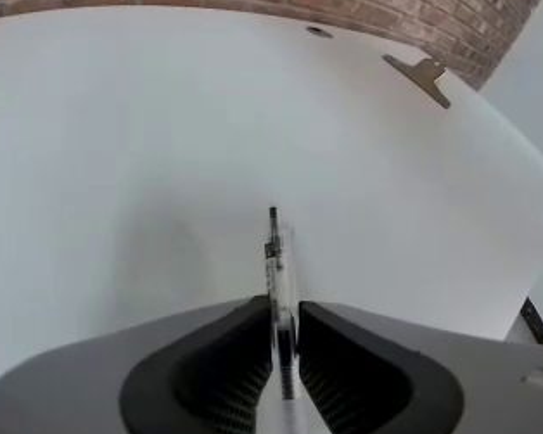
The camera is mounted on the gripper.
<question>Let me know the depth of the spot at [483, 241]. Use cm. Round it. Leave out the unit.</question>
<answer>22</answer>
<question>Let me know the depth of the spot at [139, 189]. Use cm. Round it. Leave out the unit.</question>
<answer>16</answer>
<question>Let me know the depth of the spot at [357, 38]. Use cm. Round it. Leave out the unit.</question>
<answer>50</answer>
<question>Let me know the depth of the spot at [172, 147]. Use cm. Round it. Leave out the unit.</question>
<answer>19</answer>
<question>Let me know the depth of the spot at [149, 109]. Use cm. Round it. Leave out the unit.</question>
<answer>20</answer>
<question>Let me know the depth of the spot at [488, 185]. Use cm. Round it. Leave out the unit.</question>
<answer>29</answer>
